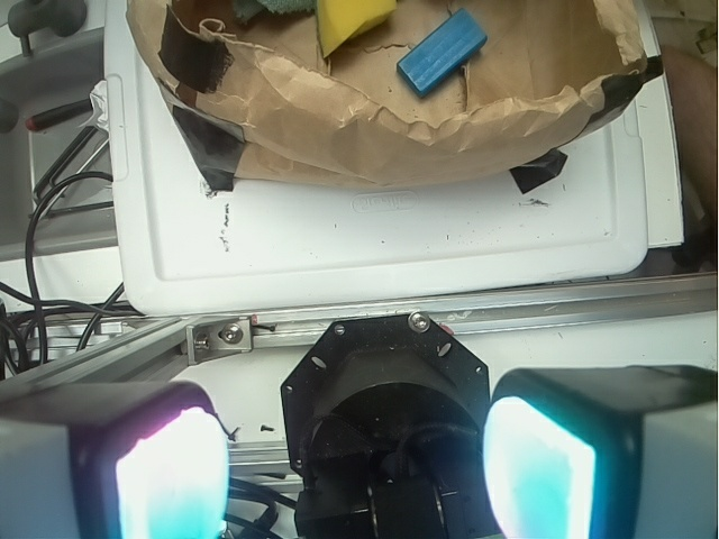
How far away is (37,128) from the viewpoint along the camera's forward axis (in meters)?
0.285

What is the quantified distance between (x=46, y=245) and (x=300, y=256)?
20.7 cm

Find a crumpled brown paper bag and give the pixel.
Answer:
(371,124)

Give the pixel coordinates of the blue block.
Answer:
[442,51]

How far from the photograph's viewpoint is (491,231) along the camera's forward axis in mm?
272

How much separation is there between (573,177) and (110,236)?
358 millimetres

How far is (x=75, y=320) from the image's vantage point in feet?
0.913

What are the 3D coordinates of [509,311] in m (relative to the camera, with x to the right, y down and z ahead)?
(0.126, 0.028, 0.275)

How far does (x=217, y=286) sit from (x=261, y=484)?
0.151 metres

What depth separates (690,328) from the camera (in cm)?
27.2

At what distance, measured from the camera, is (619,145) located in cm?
26.9

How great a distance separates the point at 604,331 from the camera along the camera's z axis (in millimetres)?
273

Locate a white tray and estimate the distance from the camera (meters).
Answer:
(393, 240), 0.273 meters

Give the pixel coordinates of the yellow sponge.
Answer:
(349,19)

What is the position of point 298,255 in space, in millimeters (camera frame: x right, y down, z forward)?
(-32, -14, 273)

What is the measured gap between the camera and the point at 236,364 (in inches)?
10.89

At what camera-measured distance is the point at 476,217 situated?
0.893 feet

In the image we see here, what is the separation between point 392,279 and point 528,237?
0.106 meters
